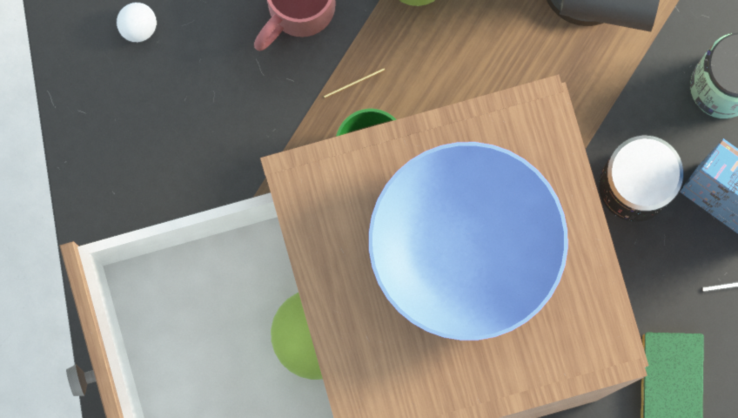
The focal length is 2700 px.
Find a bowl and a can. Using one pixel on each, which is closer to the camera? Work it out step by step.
Bowl: pixel (468, 240), depth ≈ 222.7 cm
Can: pixel (640, 178), depth ≈ 263.8 cm
Compare the depths: 222.7 < 263.8
Answer: bowl
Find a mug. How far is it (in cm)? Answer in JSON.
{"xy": [295, 19], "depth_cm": 268.3}
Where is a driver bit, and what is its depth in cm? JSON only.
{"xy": [354, 83], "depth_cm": 275.6}
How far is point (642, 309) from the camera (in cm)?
273.4
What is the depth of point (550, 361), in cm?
222.0
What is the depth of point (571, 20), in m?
2.747
